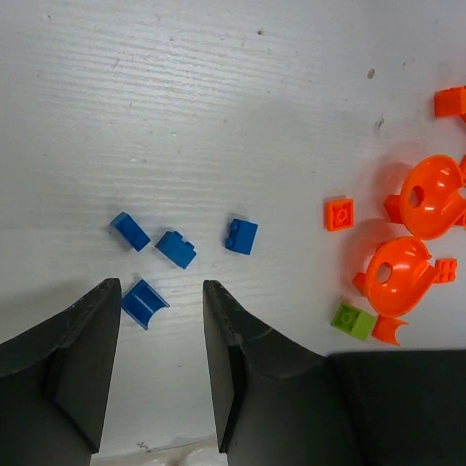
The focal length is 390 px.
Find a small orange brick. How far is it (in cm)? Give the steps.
Position in the image: (338, 211)
Edge pixels: (339, 199), (339, 229)
Size in pixels = 229 - 199 = 30 px
Physical size ≈ 1.7 cm
Distance = focal length · physical size / size in pixels = 390 · 1.7 / 30 = 22.1 cm
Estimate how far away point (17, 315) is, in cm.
16.5
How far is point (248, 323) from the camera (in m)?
0.098
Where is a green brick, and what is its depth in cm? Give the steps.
Position in the image: (352, 321)
Edge pixels: (348, 333), (359, 310)
Size in pixels = √((359 - 348)² + (333 - 310)²) = 25 px
Physical size ≈ 1.5 cm
Distance = focal length · physical size / size in pixels = 390 · 1.5 / 25 = 23.4 cm
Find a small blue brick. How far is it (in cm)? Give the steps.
Position in the image: (178, 249)
Edge pixels: (163, 237), (191, 260)
Size in pixels = √((191 - 163)² + (260 - 237)²) = 36 px
Physical size ≈ 1.7 cm
Distance = focal length · physical size / size in pixels = 390 · 1.7 / 36 = 18.4 cm
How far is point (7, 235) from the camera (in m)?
0.157
